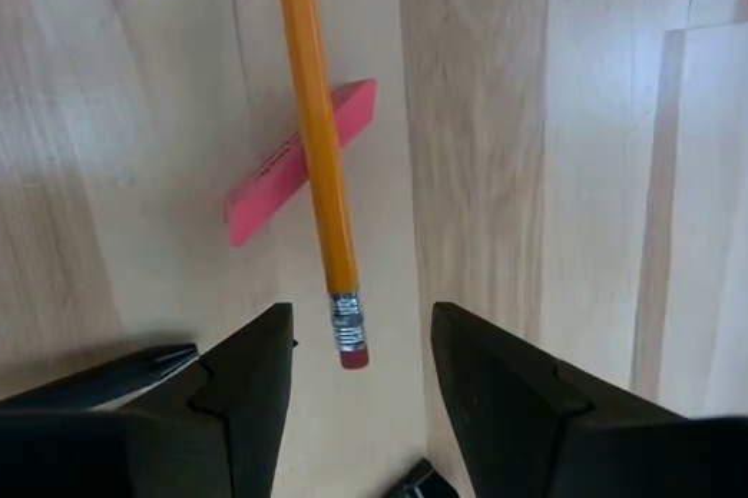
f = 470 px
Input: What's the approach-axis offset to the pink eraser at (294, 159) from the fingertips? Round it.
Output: Around 1 cm
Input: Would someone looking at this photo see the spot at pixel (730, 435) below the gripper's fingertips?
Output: Yes
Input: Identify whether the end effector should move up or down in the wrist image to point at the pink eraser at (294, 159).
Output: Up
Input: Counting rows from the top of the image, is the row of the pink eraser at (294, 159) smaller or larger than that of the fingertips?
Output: Smaller
